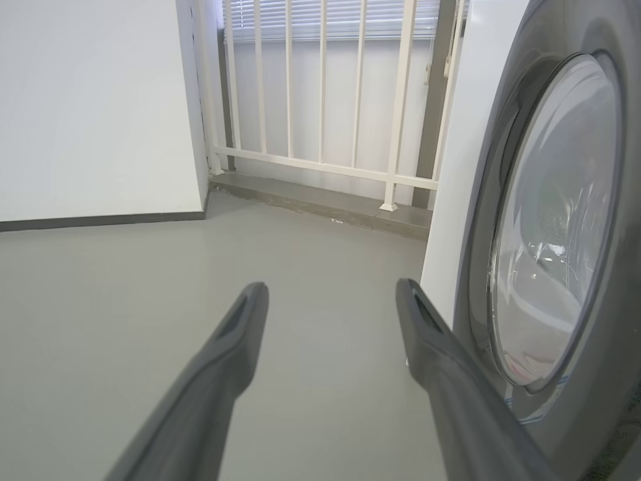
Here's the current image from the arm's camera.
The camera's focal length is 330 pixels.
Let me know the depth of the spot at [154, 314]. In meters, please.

Around 0.907 meters.

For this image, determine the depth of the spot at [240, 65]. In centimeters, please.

Around 156.8 centimeters.

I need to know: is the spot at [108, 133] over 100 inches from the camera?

No.

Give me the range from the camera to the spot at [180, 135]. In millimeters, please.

Around 1391 millimeters.

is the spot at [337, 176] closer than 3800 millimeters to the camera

Yes.

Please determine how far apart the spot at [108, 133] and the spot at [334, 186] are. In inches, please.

Around 38.7 inches.

